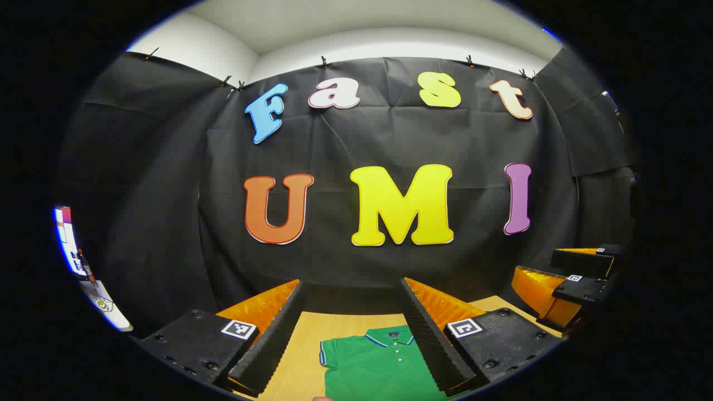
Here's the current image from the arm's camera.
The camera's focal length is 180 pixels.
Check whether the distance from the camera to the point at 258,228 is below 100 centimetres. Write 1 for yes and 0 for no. 1
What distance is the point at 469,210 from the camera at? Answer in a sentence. From the lens, the point at 469,210 is about 54.5 centimetres away.
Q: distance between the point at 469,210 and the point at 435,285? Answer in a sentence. Measured in 3D, the distance from the point at 469,210 to the point at 435,285 is 32.9 centimetres.
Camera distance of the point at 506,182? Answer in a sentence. Looking through the camera, the point at 506,182 is about 53.7 centimetres away.
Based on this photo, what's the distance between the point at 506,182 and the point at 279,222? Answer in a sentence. A straight line from the point at 506,182 to the point at 279,222 would be 90.7 centimetres long.
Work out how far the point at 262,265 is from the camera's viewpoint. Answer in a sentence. From where the picture was taken, the point at 262,265 is about 56.0 centimetres away.
